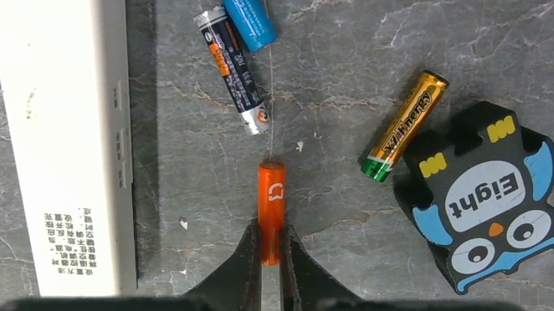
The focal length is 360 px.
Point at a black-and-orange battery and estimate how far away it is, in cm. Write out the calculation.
Pixel: (231, 69)
Edge pixels: (208, 11), (263, 129)
Size in the image = √((263 − 208)² + (129 − 11)²) = 130 px
Real size ≈ 4.0 cm
Distance from the camera = focal length × real size / size in the image = 360 × 4.0 / 130 = 11.1 cm
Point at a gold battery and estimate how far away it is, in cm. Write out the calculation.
Pixel: (405, 122)
Edge pixels: (370, 177), (438, 75)
Size in the image = √((438 − 370)² + (177 − 75)²) = 123 px
Real size ≈ 4.2 cm
Distance from the camera = focal length × real size / size in the image = 360 × 4.2 / 123 = 12.3 cm
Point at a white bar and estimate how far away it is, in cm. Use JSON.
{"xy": [58, 114], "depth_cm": 10.3}
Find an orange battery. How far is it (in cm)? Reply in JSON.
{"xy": [272, 194], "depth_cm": 13.7}
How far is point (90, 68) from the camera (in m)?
0.10
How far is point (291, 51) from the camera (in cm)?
12.4
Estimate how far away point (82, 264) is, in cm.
12.4
